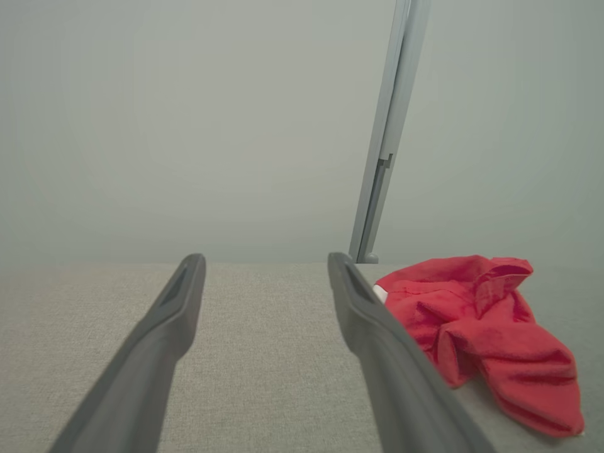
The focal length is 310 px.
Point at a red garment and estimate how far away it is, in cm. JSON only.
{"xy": [457, 306], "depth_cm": 28.1}
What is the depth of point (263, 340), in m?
0.298
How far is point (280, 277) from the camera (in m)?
0.433
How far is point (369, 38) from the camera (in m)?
0.601
